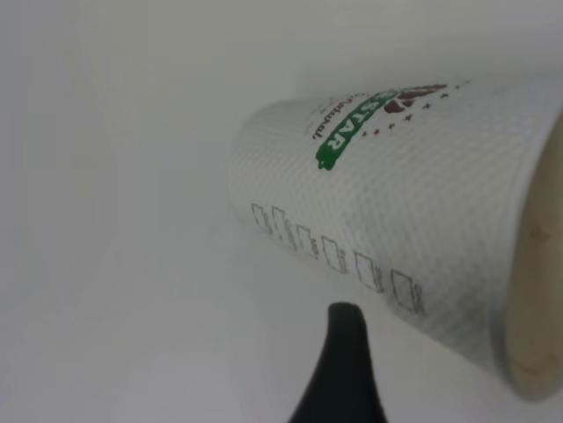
what depth is the spot at (374, 248) at
(in mm) A rough figure will do. -> Approximately 148 mm.
what depth is the spot at (174, 269) at
(in mm) A rough figure will do. -> Approximately 331 mm.
what depth is the white dimpled paper cup near (413, 211) at
(in mm) A rough figure will do. -> Approximately 137 mm.
what depth is the spot at (394, 40) at
(in mm) A rough figure will do. -> Approximately 231 mm.
what depth is the spot at (301, 106) at
(in mm) A rough figure will do. -> Approximately 196 mm.
